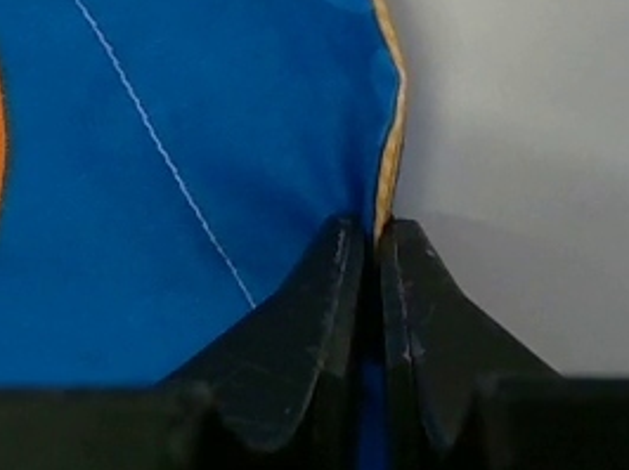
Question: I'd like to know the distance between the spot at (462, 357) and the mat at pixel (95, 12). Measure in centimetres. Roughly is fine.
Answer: 8

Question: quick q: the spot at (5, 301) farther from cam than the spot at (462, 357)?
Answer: yes

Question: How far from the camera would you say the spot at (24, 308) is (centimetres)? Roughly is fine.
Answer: 15

